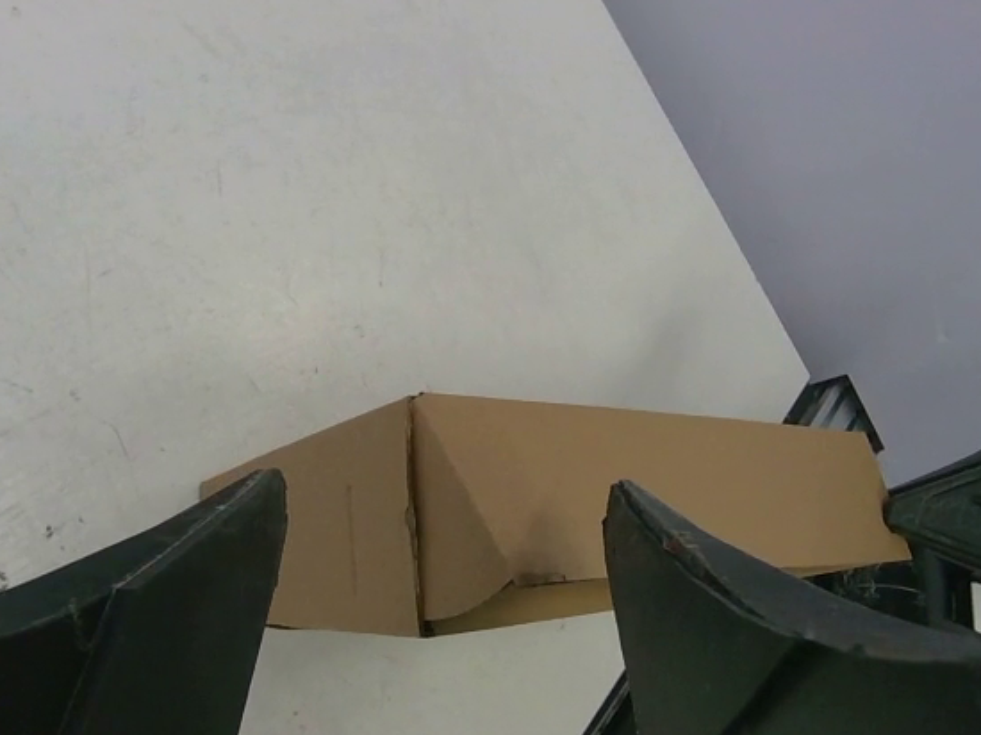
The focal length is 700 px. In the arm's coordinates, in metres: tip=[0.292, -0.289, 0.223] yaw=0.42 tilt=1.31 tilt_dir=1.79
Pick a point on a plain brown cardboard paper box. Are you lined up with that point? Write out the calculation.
Plain brown cardboard paper box: at (446, 514)
Spot straight below the gripper: (177, 579)
Gap right in the picture ≈ 0.014 m
Gap up in the picture ≈ 0.000 m
Picture right, in the arm's axes = (cos(yaw), sin(yaw)) = (cos(0.42), sin(0.42)) = (0.913, 0.408)
Picture up, in the arm's axes = (-sin(yaw), cos(yaw)) = (-0.408, 0.913)
Move = gap right · picture right + gap up · picture up = 0.014 · (0.913, 0.408) + 0.000 · (-0.408, 0.913) = (0.013, 0.006) m
Target = tip + move = (0.292, -0.289) + (0.013, 0.006) = (0.305, -0.283) m
Distance to move = √(0.013² + 0.006²) = 0.014 m
Lined up (within 0.02 m)? 0.014 < 0.02, so yes
